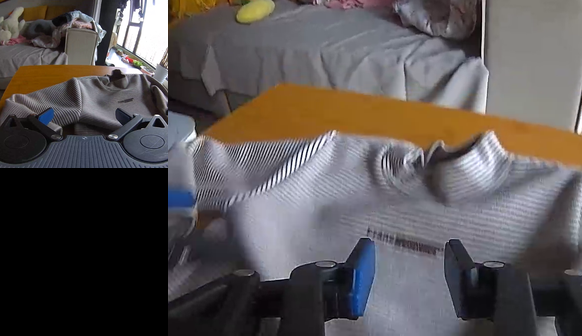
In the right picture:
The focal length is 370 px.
Looking through the camera, the sofa at (329, 47) is about 99.7 cm away.
Seen from the camera, point (249, 206) lies at a depth of 28.2 cm.
Point (482, 160) is at a depth of 26.9 cm.
From the viewpoint of this photo, point (328, 61) is 98.9 cm away.
Point (536, 19) lies at roughly 64.0 cm from the camera.
Relative to point (557, 158), point (264, 10) is further back by 107.4 cm.
